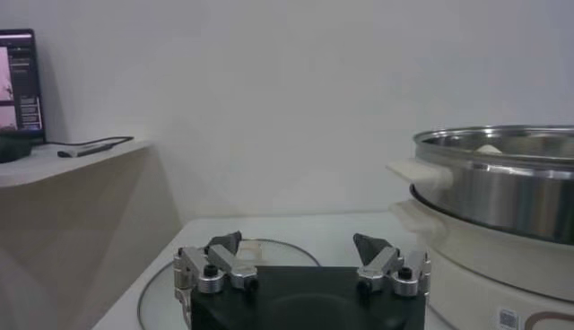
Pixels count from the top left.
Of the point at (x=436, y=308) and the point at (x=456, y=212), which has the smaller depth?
Of the point at (x=436, y=308) and the point at (x=456, y=212), the shallower in depth is the point at (x=456, y=212).
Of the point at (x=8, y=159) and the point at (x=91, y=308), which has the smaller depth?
Of the point at (x=8, y=159) and the point at (x=91, y=308), the shallower in depth is the point at (x=8, y=159).
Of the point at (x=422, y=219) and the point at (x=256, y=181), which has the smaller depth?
Of the point at (x=422, y=219) and the point at (x=256, y=181), the shallower in depth is the point at (x=422, y=219).
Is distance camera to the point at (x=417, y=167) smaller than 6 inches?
No
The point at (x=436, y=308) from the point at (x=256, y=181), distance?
Between the point at (x=436, y=308) and the point at (x=256, y=181), the distance is 18.3 inches.
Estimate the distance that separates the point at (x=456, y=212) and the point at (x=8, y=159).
The segment joining the point at (x=456, y=212) and the point at (x=8, y=159) has a length of 25.7 inches.
